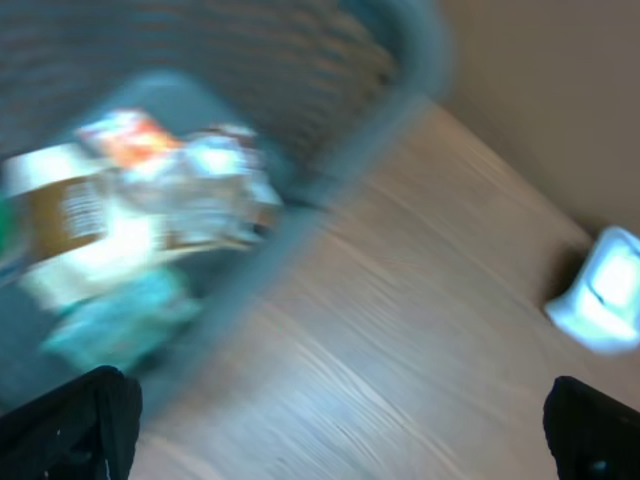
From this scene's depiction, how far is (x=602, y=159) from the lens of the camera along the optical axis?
1.755ft

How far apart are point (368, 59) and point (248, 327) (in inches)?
11.76

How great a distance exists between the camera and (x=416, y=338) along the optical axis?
20.28 inches

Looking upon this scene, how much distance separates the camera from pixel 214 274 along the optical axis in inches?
17.83

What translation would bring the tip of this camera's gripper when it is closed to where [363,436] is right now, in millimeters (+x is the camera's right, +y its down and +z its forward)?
(44, 181, 374)

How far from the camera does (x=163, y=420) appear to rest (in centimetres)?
43.2

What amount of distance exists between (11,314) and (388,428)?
0.393m

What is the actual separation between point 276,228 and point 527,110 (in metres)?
0.474

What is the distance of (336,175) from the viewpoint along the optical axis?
0.233 metres

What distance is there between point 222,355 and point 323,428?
13.4 cm

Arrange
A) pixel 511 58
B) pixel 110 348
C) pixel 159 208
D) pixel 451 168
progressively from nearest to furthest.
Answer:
1. pixel 110 348
2. pixel 159 208
3. pixel 511 58
4. pixel 451 168

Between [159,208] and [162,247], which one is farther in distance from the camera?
[159,208]

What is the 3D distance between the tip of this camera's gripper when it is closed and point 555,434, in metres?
0.048

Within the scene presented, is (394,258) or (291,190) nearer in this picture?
(291,190)

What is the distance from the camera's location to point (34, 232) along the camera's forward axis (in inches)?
15.87

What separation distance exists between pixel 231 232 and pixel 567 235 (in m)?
0.480

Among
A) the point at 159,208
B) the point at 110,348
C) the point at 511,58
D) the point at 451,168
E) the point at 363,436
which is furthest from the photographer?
the point at 451,168

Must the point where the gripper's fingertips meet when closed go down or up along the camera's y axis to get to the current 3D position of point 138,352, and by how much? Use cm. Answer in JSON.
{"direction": "down", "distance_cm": 6.7}

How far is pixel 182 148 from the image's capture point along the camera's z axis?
453 mm

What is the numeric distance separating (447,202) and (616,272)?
22.4 centimetres

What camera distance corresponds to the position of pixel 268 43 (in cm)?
38.6

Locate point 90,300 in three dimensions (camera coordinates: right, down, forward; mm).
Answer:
(-205, 54, 394)

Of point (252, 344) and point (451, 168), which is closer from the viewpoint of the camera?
point (252, 344)

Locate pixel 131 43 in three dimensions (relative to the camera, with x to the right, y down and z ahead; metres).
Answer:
(-0.189, -0.198, 0.441)

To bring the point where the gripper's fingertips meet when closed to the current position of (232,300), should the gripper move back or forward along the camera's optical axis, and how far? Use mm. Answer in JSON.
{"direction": "forward", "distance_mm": 122}

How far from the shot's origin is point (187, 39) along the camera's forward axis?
0.451 metres

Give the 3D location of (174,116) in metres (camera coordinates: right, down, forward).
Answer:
(-0.163, -0.138, 0.491)
